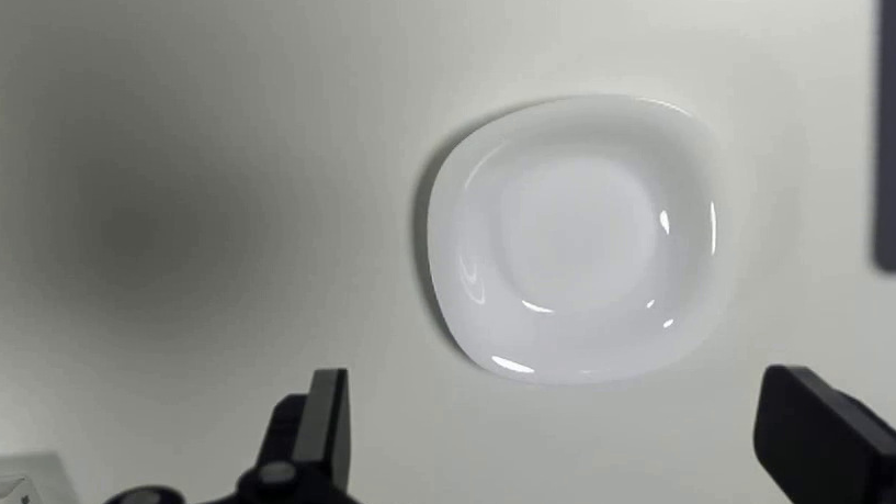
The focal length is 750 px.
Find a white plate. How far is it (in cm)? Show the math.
Pixel: (580, 237)
Edge pixels: (425, 262), (717, 222)
Apparent size = √((717 - 425)² + (262 - 222)²) = 295 px
Real size ≈ 21.3 cm
Distance from the camera = focal length × real size / apparent size = 750 × 21.3 / 295 = 54.2 cm
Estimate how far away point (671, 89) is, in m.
0.515
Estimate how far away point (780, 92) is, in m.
0.508
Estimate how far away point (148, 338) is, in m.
0.641
